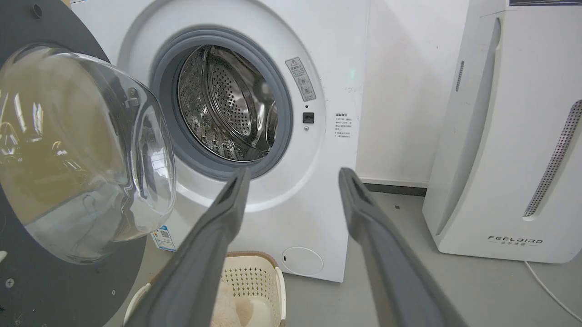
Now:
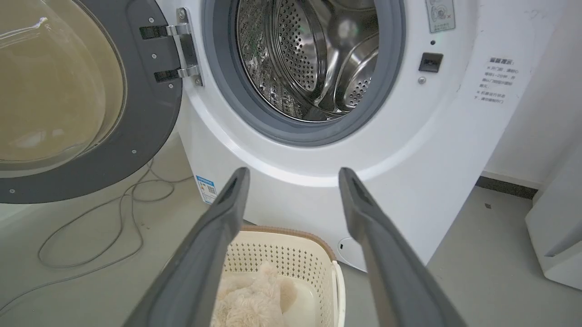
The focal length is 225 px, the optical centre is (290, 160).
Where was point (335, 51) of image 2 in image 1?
[261, 103]
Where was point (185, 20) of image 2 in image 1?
[135, 95]
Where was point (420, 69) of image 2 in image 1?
[303, 122]
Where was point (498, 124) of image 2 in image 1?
[352, 150]
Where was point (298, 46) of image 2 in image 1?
[232, 101]
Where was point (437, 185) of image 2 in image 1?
[332, 193]
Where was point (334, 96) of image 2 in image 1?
[266, 138]
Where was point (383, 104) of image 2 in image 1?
[288, 145]
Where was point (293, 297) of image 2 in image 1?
[250, 312]
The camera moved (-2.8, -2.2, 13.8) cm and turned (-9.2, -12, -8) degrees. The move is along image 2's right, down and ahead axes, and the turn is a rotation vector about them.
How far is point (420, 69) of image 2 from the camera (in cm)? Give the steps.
In image 1: (303, 122)
Lens distortion: small
Corrected for the turn = (303, 122) rotated by (9.2, 12, 8) degrees = (361, 87)
Parallax in x = 361 − 420 = -59 px
Pixels from centre = 361 − 290 = 71 px
Depth = (focal length × move right − pixels from centre × move ahead) ÷ parallax = (225 × (-2.8) − 71 × 13.8) ÷ (-59) = (-630 − 979.8) ÷ (-59) = -1609.8 ÷ (-59) = 27.3 cm
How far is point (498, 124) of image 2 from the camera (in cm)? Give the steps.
In image 1: (352, 150)
Lens distortion: too large to triangulate
Depth by eye ≈ 25.3 cm
